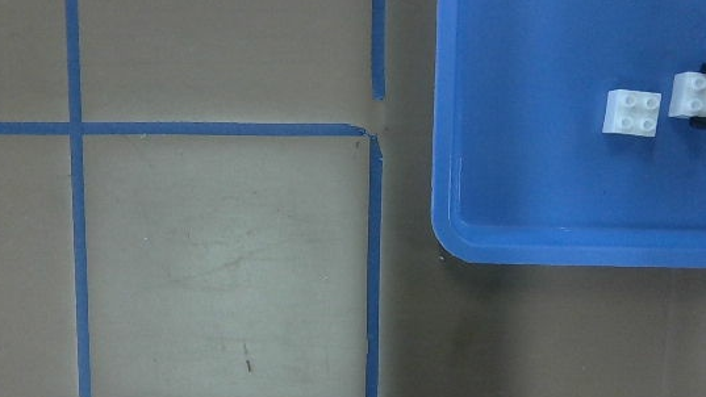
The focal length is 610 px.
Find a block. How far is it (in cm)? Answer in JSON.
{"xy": [631, 108], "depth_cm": 45.0}
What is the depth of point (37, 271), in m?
0.503
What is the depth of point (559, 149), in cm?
47.5
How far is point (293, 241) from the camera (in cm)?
49.2
